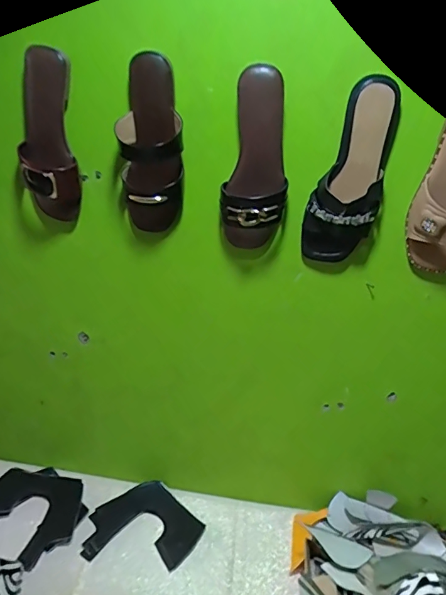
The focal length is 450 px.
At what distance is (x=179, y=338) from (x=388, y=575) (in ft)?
1.663

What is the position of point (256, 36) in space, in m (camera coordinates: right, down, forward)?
(0.042, -0.328, 0.570)

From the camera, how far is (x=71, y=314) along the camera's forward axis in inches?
31.23

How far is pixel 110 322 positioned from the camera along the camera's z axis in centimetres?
80.0

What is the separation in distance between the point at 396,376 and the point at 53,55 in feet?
2.277

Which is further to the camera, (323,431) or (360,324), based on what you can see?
(323,431)

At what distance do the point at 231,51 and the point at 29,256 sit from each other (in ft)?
1.470

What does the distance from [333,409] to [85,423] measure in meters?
0.494

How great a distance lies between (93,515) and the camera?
34.45 inches

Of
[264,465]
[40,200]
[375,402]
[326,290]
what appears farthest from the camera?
[264,465]

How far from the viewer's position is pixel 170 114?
23.01 inches

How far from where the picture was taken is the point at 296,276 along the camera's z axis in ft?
2.303

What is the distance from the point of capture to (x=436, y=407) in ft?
2.591

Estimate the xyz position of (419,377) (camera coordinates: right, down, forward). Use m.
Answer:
(0.334, 0.136, 0.768)

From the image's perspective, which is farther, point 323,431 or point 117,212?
point 323,431

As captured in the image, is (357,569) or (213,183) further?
(357,569)

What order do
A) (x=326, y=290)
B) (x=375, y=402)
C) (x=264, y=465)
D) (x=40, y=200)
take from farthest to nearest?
(x=264, y=465) > (x=375, y=402) > (x=326, y=290) > (x=40, y=200)

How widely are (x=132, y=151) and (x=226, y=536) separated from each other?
2.343 feet

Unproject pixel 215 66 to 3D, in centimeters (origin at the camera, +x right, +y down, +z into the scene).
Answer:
(-1.0, -28.6, 56.1)

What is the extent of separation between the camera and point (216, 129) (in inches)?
23.83

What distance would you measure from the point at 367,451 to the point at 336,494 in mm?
126

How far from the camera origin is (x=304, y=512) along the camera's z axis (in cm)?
90.4

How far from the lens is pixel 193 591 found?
2.535ft
